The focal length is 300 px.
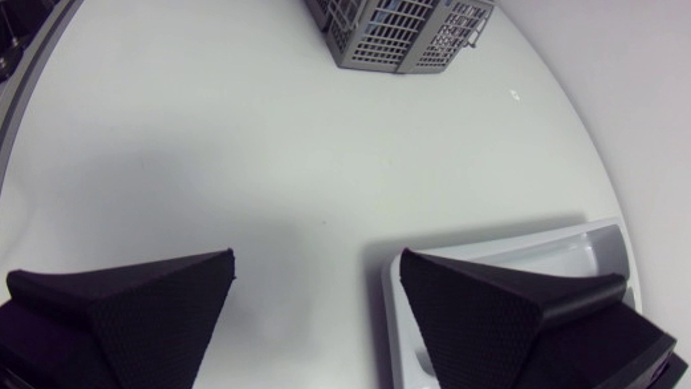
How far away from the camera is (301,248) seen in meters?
0.195

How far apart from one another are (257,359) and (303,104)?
0.652 ft

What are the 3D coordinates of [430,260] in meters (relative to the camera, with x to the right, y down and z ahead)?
(0.028, 0.022, 0.094)

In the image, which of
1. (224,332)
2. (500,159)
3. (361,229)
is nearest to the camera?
(224,332)

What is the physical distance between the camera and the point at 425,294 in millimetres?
97

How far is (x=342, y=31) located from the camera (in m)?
0.253

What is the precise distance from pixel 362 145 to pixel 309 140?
0.045 metres

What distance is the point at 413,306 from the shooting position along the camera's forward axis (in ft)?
0.347

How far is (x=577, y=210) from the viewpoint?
13.23 inches

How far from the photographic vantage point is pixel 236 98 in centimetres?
22.8

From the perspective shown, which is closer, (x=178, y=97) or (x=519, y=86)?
(x=178, y=97)

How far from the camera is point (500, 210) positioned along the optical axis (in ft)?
0.897

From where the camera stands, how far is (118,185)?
167 millimetres

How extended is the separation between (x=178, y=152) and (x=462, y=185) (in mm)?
243

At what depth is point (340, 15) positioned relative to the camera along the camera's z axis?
0.241m

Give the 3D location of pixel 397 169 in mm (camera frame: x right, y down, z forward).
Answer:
(43, -21, 249)

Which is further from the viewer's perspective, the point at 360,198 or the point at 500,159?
the point at 500,159

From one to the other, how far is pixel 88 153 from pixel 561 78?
0.818 meters

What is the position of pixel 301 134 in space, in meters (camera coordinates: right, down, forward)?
(-0.034, -0.047, 0.233)

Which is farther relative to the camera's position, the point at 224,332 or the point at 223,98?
the point at 223,98

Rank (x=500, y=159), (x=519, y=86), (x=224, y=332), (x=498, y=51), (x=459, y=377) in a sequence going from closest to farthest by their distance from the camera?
(x=459, y=377) < (x=224, y=332) < (x=500, y=159) < (x=519, y=86) < (x=498, y=51)

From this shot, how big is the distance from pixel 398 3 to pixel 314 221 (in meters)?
0.190

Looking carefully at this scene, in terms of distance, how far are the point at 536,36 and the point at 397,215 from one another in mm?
675
